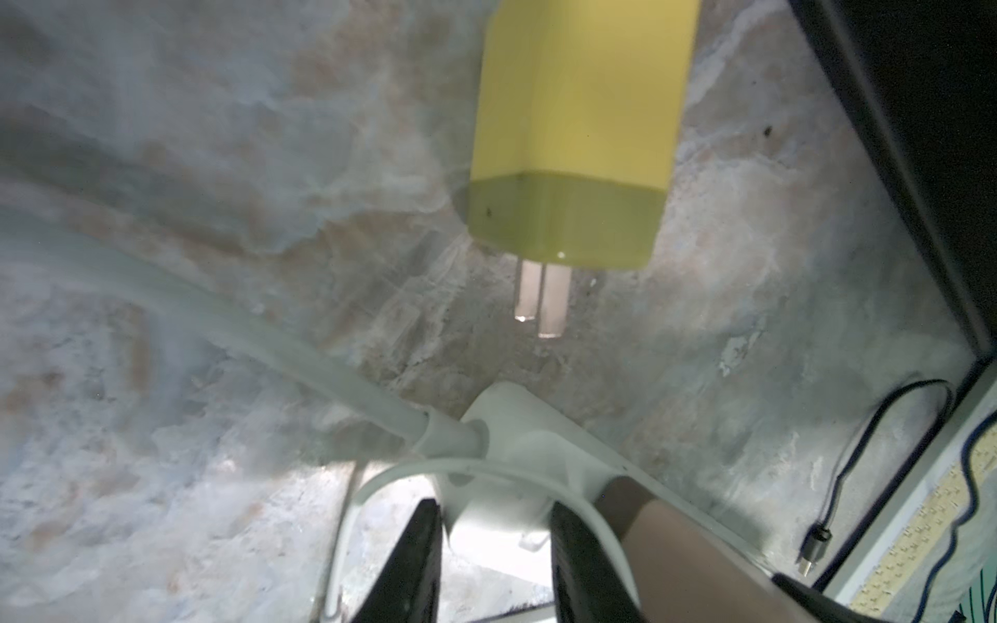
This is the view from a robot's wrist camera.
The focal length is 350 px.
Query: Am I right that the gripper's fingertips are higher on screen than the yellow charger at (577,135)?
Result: No.
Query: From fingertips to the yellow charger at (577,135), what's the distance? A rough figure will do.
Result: Estimated at 0.09 m.
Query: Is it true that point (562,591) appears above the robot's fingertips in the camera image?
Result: No.
